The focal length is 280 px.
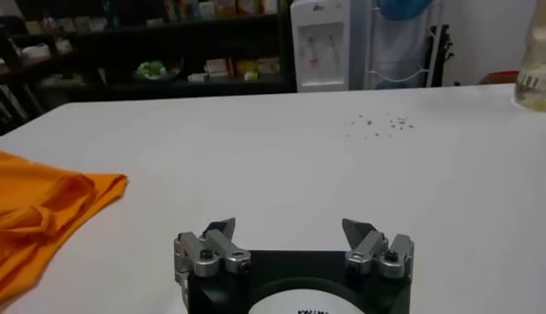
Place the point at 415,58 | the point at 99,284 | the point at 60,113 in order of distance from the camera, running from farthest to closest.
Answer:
the point at 415,58 → the point at 60,113 → the point at 99,284

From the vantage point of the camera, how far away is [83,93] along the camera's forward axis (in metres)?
2.245

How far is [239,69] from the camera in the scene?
1913 mm

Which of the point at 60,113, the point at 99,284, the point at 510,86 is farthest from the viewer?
the point at 60,113

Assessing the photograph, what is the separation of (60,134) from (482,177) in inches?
32.46

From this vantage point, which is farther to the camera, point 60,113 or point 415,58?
point 415,58

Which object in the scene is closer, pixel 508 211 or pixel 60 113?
pixel 508 211

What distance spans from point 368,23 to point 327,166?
1.356 m

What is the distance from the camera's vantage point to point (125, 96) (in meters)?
2.134

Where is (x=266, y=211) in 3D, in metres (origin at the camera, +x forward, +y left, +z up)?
(0.357, 0.012, -0.065)

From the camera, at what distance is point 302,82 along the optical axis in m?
1.611

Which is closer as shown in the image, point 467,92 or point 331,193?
point 331,193

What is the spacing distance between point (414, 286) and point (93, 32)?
2.315 metres

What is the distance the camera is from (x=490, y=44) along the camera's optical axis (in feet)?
5.228

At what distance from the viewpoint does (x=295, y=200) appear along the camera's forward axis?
14.39 inches

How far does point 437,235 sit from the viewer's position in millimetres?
294

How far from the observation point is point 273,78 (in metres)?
1.770

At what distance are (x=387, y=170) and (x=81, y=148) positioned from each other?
0.590 meters

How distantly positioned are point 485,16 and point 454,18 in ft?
0.494

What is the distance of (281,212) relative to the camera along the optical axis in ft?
1.152

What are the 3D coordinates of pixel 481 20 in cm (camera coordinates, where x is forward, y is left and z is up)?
(154.2, -113.2, 76.5)

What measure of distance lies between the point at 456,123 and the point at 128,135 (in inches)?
24.82

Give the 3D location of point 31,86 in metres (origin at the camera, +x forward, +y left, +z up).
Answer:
(2.355, 2.052, 0.616)
